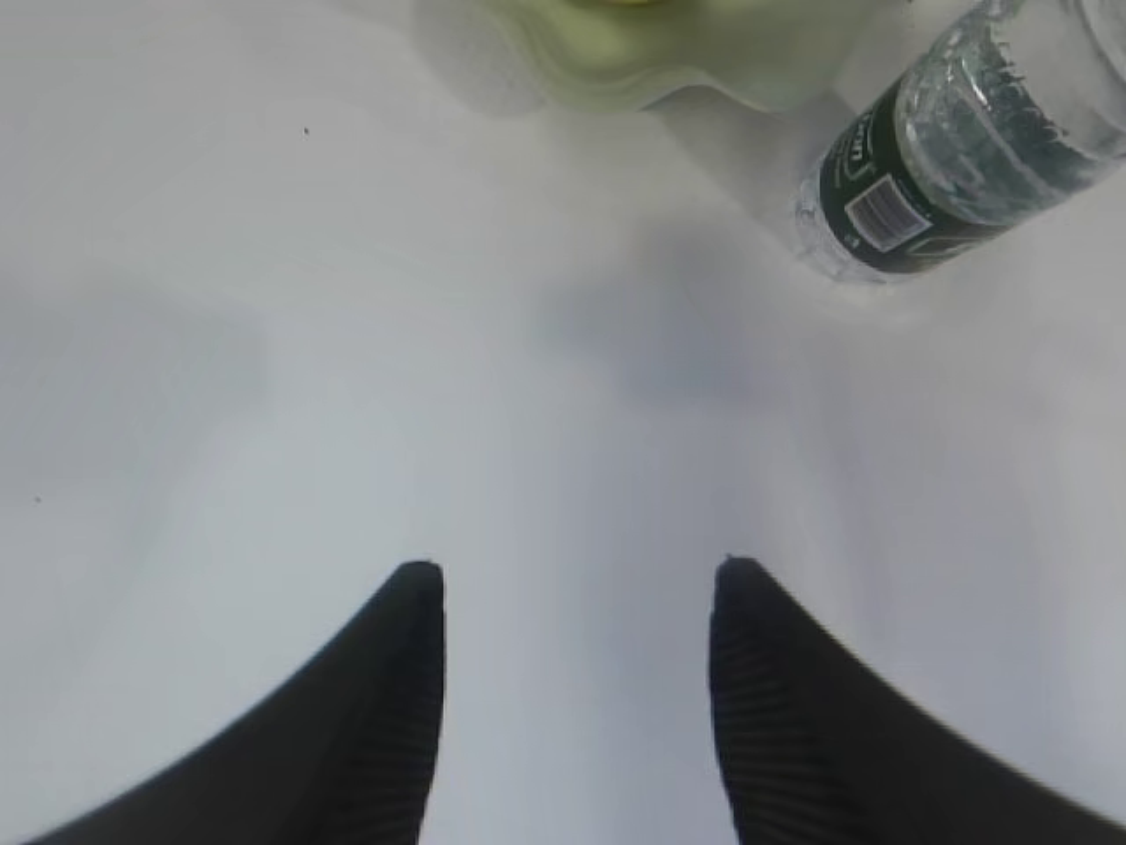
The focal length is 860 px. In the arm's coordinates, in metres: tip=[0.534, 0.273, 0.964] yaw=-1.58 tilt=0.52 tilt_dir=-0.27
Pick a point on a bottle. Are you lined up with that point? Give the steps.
Bottle: at (1003, 124)
Where the gripper would land: (492, 554)
Gap right in the picture ≈ 0.123 m
Gap up in the picture ≈ 0.116 m
Picture right, in the arm's axes = (cos(yaw), sin(yaw)) = (cos(-1.58), sin(-1.58)) = (-0.009, -1.000)
Picture up, in the arm's axes = (-sin(yaw), cos(yaw)) = (1.000, -0.009)
Move = gap right × picture right + gap up × picture up = 0.123 × (-0.009, -1.000) + 0.116 × (1.000, -0.009) = (0.115, -0.124) m
New position = tip + move = (0.534, 0.273) + (0.115, -0.124) = (0.649, 0.149) m
Length of the move = √(0.115² + (-0.124)²) = 0.169 m
Lined up (within 0.02 m)? 0.169 ≥ 0.02, so no
